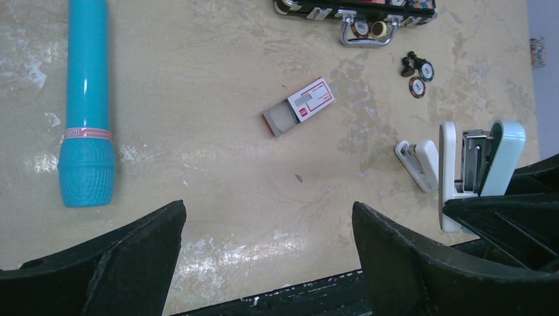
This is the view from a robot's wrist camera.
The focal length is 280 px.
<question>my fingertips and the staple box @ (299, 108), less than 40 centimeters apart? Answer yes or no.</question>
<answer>Yes</answer>
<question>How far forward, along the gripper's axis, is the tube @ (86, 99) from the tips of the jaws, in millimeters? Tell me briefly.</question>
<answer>Along the gripper's pointing direction, the tube @ (86, 99) lies ahead of the fingertips by 130 millimeters.</answer>
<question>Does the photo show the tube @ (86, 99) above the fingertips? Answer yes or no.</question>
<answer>Yes.</answer>
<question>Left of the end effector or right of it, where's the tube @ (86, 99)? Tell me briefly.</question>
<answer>The lateral correction needed for the tube @ (86, 99) is to the left.</answer>
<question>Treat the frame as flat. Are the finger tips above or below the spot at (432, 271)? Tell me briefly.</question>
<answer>The finger tips appear above the spot at (432, 271) in the frame.</answer>
